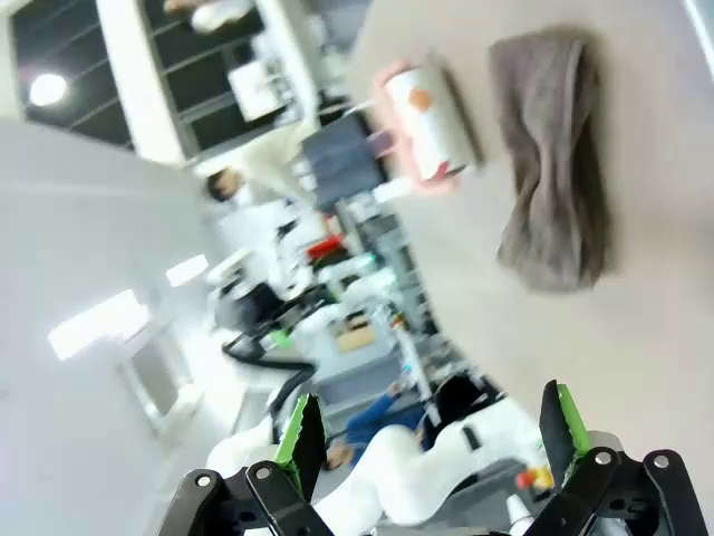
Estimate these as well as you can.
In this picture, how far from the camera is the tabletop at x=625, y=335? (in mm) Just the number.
239

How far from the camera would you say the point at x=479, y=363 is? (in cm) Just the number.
66.7

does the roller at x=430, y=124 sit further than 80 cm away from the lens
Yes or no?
No

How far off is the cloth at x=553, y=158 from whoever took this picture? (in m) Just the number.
0.197

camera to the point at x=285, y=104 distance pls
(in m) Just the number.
4.489

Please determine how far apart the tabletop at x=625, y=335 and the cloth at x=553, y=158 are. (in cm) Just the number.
13.9

